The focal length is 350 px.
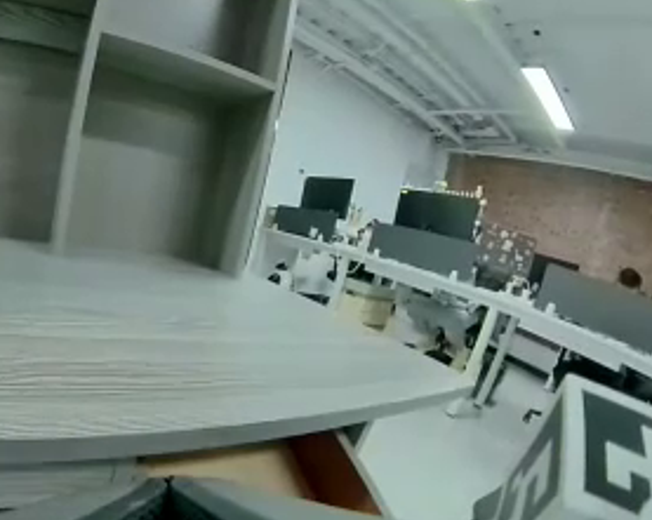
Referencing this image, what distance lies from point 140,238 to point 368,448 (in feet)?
4.62

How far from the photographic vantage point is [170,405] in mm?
133

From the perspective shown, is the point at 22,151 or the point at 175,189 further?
the point at 175,189

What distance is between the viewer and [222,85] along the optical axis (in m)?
0.48

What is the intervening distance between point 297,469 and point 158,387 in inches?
9.04

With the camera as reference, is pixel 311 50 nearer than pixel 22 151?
No

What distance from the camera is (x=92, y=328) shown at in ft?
0.58

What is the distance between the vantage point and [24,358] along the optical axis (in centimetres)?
11.6

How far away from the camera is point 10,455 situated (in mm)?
73

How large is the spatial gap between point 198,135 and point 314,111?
3.56m

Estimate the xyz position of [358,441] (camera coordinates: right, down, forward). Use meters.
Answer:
(0.038, 0.157, 0.309)

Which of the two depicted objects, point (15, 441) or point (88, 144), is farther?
point (88, 144)

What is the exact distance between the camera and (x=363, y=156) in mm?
4392

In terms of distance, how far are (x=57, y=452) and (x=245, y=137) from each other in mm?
513

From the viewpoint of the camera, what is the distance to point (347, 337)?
0.35m

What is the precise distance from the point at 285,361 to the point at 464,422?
2.35m

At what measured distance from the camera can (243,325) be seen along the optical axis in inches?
11.23

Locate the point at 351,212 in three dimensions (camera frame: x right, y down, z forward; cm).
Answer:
(22.4, -39.7, 322.1)

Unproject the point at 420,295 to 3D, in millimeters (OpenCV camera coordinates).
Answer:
(750, 268, 3029)

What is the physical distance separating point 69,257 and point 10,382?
0.983 feet

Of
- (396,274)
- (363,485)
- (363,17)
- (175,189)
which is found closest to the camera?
(363,485)

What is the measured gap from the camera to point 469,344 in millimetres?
2867

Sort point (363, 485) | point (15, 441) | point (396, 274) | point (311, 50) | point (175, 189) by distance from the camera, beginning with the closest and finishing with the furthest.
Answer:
point (15, 441), point (363, 485), point (175, 189), point (396, 274), point (311, 50)
